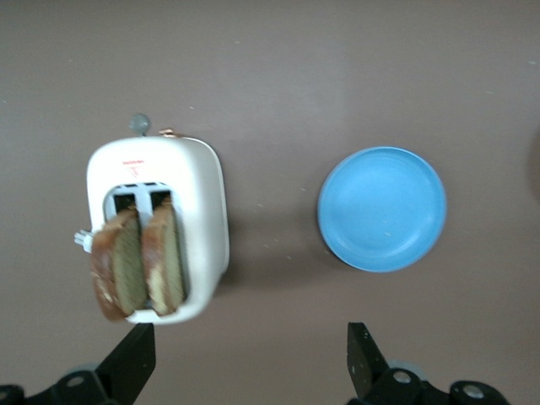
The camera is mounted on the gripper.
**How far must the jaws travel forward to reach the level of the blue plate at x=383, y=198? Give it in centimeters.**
approx. 36.5 centimeters

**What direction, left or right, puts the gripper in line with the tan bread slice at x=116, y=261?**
left

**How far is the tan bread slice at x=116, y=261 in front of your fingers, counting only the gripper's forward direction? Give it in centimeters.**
approx. 15.2 centimeters

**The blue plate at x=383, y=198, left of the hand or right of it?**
right

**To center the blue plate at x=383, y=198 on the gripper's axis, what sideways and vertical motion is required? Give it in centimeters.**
right by 18.7 centimeters and up by 4.2 centimeters

